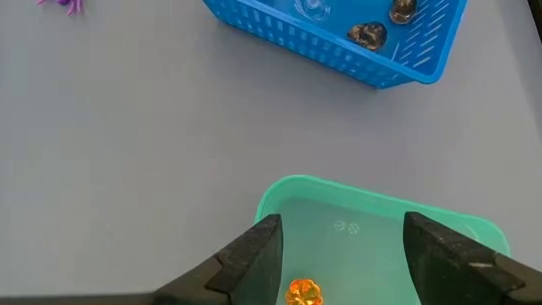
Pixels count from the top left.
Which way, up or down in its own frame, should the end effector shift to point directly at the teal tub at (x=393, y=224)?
down

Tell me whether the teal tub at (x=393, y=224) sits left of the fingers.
nope

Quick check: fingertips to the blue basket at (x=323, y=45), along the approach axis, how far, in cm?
around 9.9 cm

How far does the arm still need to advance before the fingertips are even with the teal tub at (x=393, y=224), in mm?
around 98 mm

